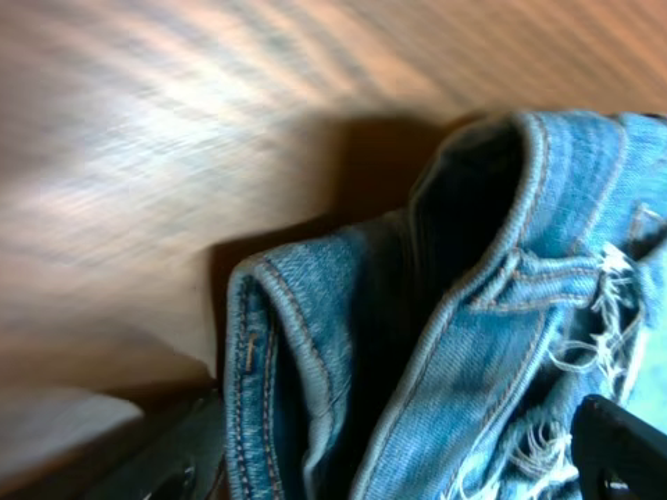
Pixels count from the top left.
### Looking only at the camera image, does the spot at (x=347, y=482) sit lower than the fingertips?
yes

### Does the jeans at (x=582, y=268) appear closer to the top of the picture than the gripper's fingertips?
yes

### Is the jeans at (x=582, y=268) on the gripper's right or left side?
right

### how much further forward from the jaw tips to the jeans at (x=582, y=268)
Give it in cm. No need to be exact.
~3 cm

